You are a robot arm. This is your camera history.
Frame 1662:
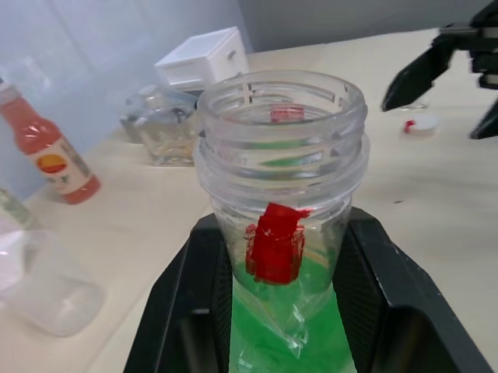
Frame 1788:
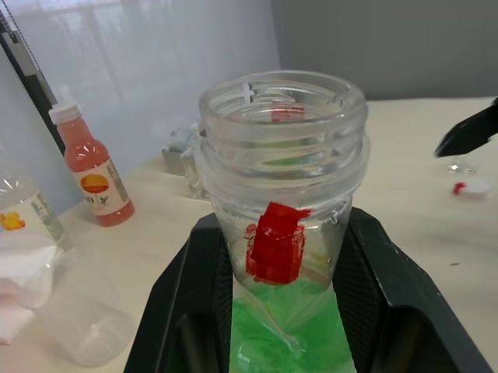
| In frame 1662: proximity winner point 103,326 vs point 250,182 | point 250,182 |
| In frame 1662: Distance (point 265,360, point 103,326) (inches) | 11.3 |
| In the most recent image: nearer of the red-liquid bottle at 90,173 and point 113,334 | point 113,334 |
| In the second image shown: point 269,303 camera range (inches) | 3.1 |
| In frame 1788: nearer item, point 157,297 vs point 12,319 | point 157,297 |
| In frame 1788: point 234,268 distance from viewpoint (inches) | 3.0 |
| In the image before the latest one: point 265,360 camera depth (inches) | 3.7 |
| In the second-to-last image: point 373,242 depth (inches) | 2.7 |
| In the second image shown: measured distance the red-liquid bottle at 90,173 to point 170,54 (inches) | 22.0 |
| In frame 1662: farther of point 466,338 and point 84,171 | point 84,171 |
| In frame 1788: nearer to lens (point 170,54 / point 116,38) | point 116,38 |
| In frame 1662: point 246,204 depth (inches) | 2.5 |
